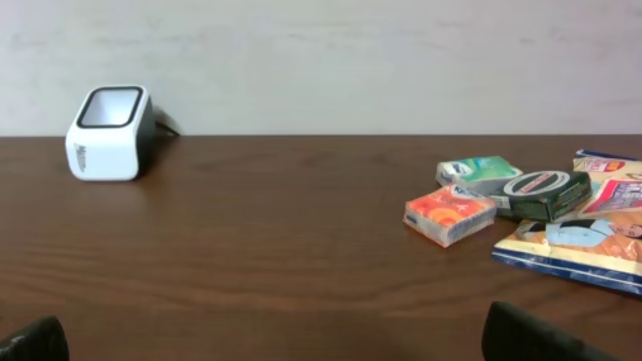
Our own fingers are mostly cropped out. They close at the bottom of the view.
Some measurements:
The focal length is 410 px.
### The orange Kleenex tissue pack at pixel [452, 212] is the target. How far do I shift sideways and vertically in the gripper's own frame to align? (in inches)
You'd move 6.8 in right and 3.9 in down.

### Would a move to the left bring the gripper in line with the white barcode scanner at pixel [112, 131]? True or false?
true

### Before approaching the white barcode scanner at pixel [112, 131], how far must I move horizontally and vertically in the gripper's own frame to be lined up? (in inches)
Move the gripper 7.2 in left and 2.3 in down.

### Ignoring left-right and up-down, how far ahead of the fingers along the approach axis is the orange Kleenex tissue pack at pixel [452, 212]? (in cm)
Something like 26.9 cm.

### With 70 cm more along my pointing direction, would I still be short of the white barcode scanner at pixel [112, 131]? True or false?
false

